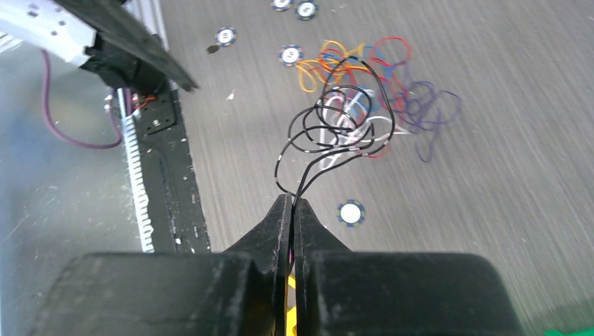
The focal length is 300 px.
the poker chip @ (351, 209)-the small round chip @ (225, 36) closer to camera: poker chip
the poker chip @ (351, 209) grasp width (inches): 1.6
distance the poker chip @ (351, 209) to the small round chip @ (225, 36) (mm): 388
